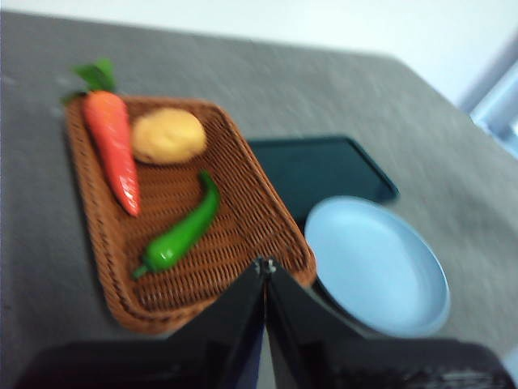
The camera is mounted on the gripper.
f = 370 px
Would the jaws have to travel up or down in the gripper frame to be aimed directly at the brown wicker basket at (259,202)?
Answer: down
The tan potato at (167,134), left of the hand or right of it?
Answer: left
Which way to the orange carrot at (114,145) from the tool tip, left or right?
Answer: left
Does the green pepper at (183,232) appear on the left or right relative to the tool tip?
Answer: left
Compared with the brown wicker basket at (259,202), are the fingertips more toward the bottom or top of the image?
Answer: bottom
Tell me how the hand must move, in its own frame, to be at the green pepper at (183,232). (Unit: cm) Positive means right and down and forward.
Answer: (-8.1, 9.1, 21.4)
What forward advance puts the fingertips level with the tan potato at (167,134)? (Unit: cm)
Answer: 30.3
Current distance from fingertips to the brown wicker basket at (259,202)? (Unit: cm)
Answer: 29.0
